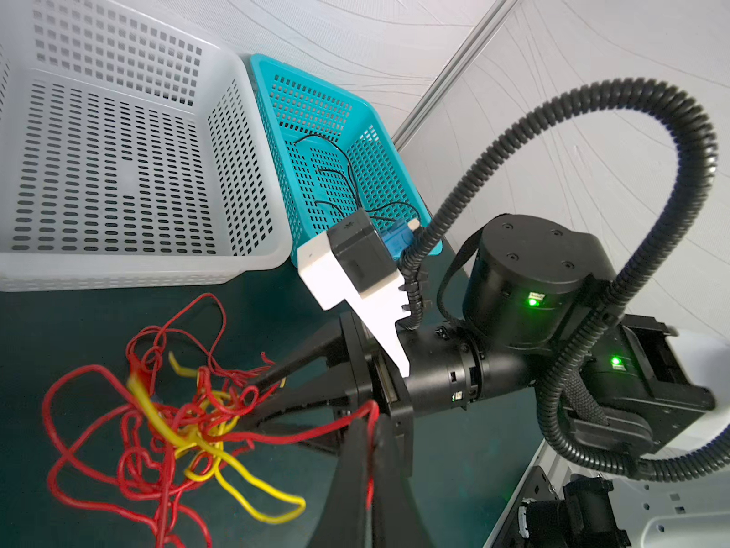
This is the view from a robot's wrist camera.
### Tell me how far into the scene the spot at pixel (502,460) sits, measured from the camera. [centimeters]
49.7 cm

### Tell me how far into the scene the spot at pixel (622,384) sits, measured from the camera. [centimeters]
17.0 cm

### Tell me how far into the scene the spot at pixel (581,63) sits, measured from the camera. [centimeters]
55.9 cm

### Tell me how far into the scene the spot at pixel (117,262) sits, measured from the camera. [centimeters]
22.2 cm

